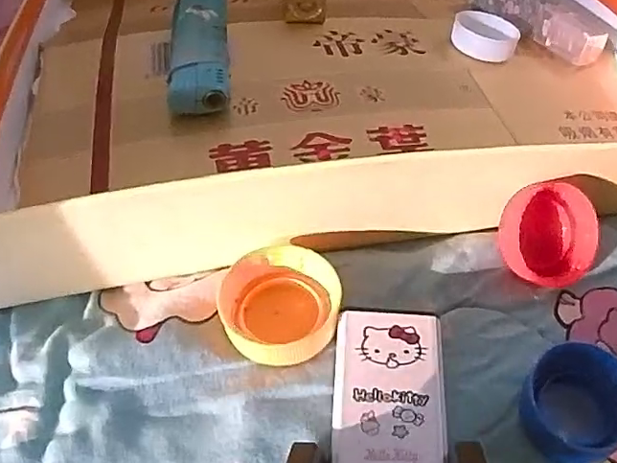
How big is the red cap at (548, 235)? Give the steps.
Real size ≈ 3.0 cm
Edges: (548, 181), (548, 287)
Apparent size = 287 - 181 = 106 px
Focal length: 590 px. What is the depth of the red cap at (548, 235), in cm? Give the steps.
Distance = focal length · real size / apparent size = 590 · 3.0 / 106 = 16.7 cm
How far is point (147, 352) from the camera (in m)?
0.136
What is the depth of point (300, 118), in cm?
19.9
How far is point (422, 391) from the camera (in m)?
0.130
